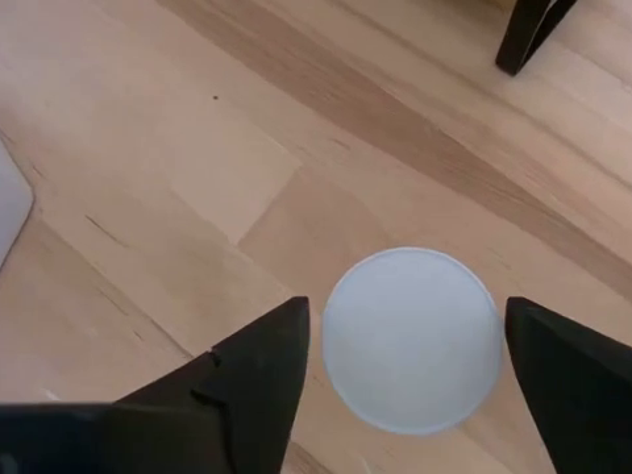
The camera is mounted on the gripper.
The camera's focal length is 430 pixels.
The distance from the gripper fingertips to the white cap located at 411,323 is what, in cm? 0.4
